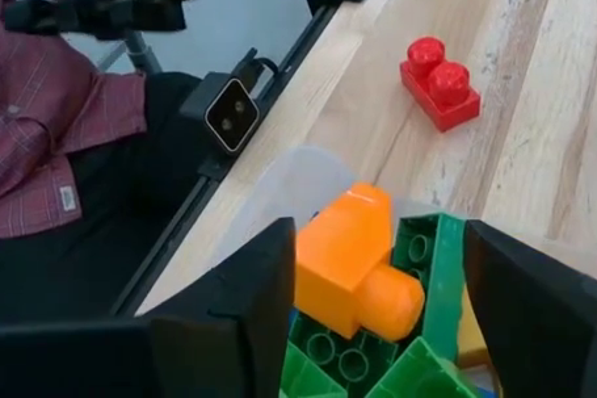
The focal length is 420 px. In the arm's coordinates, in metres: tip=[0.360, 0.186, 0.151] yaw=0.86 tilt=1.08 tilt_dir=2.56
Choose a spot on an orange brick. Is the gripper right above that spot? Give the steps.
Orange brick: pixel (354, 275)
Where the gripper would land: (415, 332)
Error right in the image ≈ -0.020 m
Error up in the image ≈ 0.019 m
Image right, in the arm's axes = (cos(yaw), sin(yaw)) = (cos(0.86), sin(0.86)) = (0.652, 0.758)
Image up, in the arm's axes = (-sin(yaw), cos(yaw)) = (-0.758, 0.652)
Move = error right × image right + error up × image up = -0.020 × (0.652, 0.758) + 0.019 × (-0.758, 0.652) = (-0.027, -0.003) m
Goal = tip + move = (0.360, 0.186) + (-0.027, -0.003) = (0.333, 0.183) m
Distance to move = √((-0.027)² + (-0.003)²) = 0.027 m
Lined up (within 0.02 m)? 0.027 ≥ 0.02, so no
